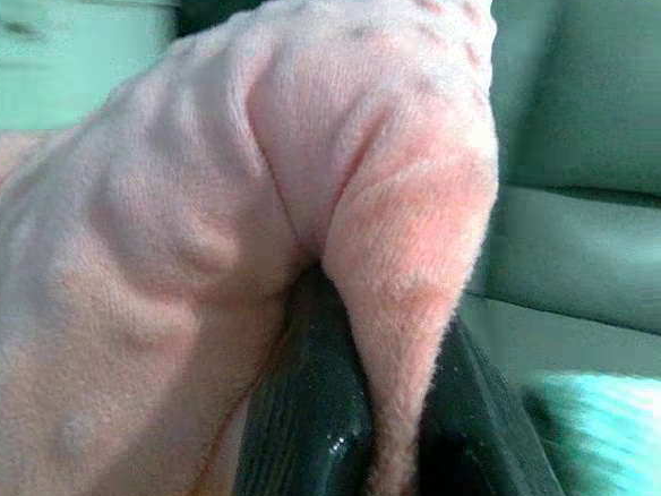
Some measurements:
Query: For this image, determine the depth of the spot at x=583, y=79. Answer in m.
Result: Estimated at 0.858 m.
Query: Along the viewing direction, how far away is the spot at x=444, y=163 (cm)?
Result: I'd estimate 6.8 cm.
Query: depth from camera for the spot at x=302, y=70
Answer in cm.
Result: The camera is 8.3 cm from the spot at x=302, y=70.
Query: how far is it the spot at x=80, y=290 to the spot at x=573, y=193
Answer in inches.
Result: The distance is about 39.1 in.
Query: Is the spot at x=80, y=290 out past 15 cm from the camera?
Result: Nope
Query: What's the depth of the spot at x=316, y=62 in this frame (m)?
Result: About 0.083 m.
